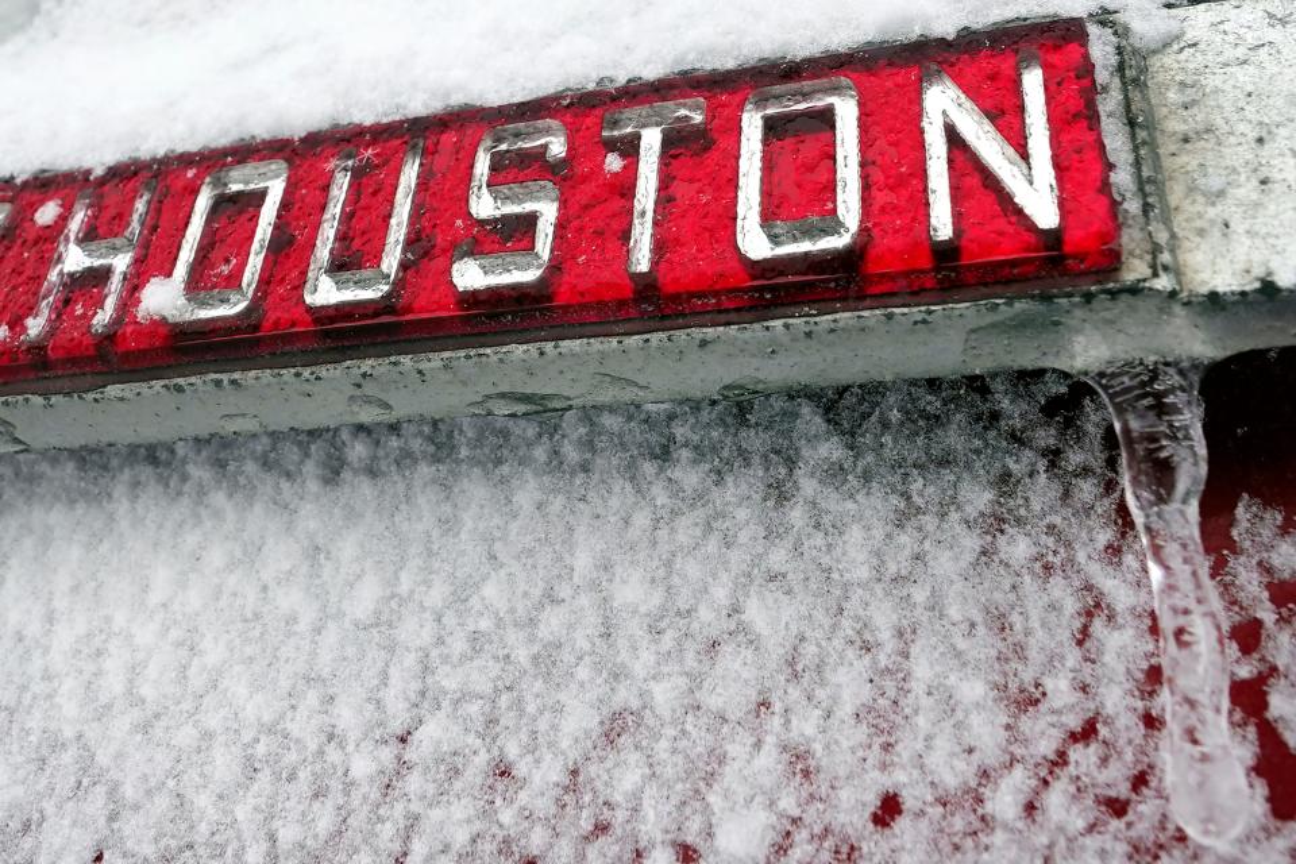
Give me the range from the camera to the raised metal letter located at 988,149. (in mm)
Answer:
180 mm
Give me the range from the camera to the icicle. (in mm)
Answer:
174 mm
Give me the range from the camera to the spot at 1283,215. (in mm)
Answer:
171 mm
Give me the range from the camera to the spot at 938,397. (in mm)
Answer:
209 mm
Give me the range from the camera to the spot at 1084,731. (in mm)
Answer:
177 mm
